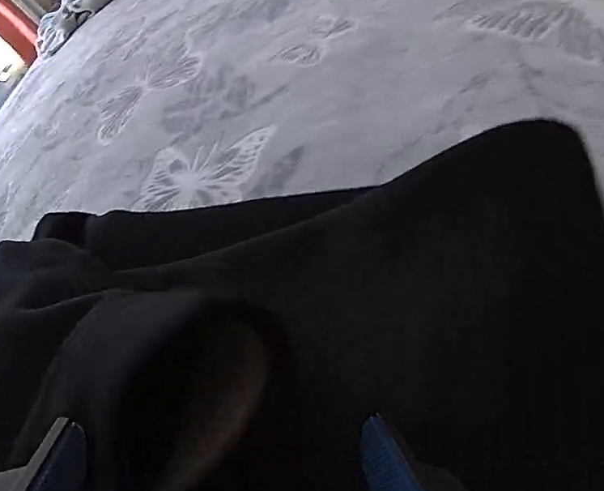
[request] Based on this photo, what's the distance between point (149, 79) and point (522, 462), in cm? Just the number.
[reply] 46.1
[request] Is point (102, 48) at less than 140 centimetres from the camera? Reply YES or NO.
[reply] YES
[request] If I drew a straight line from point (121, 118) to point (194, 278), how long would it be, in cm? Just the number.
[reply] 28.9
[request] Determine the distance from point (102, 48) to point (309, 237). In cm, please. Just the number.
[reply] 63.5
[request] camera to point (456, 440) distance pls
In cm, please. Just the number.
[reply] 13.2
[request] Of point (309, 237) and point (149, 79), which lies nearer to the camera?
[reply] point (309, 237)
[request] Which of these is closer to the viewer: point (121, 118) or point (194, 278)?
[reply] point (194, 278)
